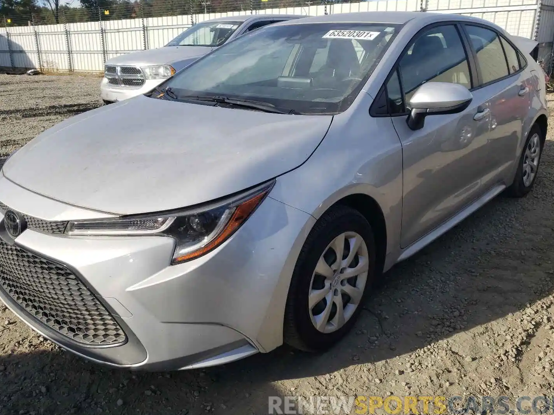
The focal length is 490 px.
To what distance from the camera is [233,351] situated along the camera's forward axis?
209 cm

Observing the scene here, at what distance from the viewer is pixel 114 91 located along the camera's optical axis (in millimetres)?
7815

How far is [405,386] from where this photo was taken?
2.35 m

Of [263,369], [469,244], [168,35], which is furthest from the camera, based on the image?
[168,35]

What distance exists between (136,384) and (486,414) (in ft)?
5.24

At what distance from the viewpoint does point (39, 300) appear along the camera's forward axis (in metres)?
2.15

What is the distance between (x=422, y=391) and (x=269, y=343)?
30.5 inches

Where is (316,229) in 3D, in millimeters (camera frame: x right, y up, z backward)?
(180, -97, -2219)

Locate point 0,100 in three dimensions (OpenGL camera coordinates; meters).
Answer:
(-7.25, 2.82, -12.84)

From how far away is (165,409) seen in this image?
2.22 m

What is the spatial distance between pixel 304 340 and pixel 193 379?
576 millimetres

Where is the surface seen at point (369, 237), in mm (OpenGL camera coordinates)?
(486, -158, -2591)

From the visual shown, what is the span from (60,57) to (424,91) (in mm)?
24671

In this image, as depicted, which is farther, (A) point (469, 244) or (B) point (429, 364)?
(A) point (469, 244)

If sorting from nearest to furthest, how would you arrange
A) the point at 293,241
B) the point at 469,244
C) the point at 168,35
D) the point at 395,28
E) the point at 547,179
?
the point at 293,241 < the point at 395,28 < the point at 469,244 < the point at 547,179 < the point at 168,35

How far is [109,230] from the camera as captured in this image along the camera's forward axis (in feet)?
6.31

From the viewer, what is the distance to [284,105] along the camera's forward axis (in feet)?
8.81

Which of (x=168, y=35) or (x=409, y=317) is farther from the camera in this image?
(x=168, y=35)

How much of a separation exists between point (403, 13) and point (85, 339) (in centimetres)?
283

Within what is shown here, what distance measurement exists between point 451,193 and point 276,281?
175 centimetres

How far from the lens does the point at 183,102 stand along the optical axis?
2.97 meters

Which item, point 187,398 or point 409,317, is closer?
point 187,398

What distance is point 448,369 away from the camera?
2.46 meters
